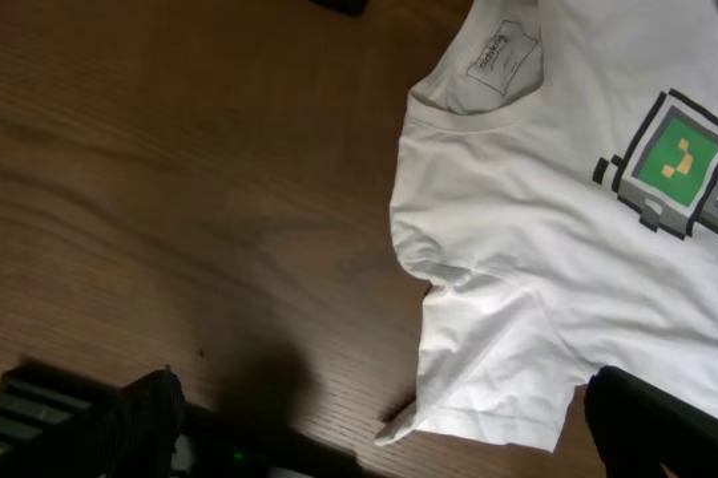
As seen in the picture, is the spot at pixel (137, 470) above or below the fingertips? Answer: Below
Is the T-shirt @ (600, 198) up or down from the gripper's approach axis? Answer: Down
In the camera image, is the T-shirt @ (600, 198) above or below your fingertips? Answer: Above
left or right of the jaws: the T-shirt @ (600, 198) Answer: Right
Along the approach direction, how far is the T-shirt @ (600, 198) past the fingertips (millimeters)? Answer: 264 millimeters
